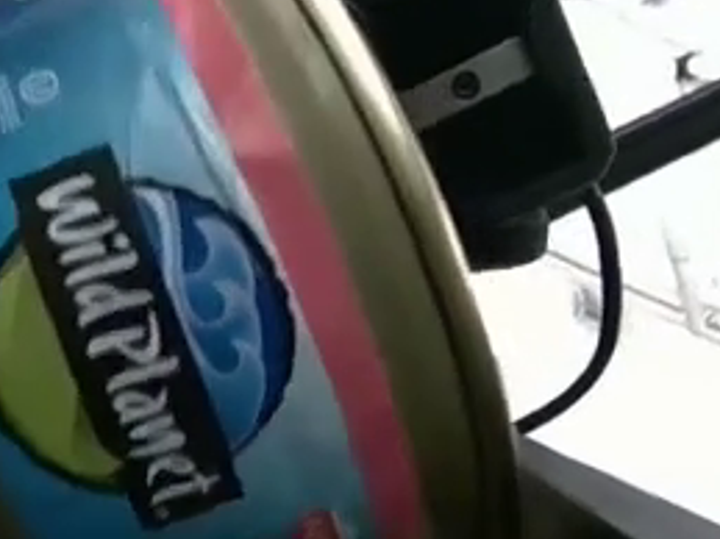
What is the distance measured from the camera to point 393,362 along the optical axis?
89 millimetres

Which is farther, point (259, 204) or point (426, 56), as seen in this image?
point (426, 56)

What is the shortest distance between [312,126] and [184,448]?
33mm

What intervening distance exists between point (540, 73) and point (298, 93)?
0.438 feet

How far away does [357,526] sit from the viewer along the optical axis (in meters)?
0.092

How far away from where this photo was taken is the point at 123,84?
0.086m

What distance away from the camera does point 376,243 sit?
0.087 metres

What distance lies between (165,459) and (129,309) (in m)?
0.015

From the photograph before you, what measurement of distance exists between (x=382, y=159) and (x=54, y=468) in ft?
0.140

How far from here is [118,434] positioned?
8.3 cm

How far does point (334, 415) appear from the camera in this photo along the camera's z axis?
0.290ft

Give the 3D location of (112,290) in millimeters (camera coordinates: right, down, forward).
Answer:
(-23, 2, 83)

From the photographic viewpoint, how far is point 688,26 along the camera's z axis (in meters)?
3.264

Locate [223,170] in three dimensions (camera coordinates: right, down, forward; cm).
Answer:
(-1.3, -0.9, 8.5)

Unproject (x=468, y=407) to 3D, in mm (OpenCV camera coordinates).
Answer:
(10, 13, 91)

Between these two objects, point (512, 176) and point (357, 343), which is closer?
point (357, 343)

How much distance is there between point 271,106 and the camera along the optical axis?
8.7 centimetres

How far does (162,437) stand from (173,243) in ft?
0.061

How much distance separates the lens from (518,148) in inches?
8.56

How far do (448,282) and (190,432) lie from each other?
28mm
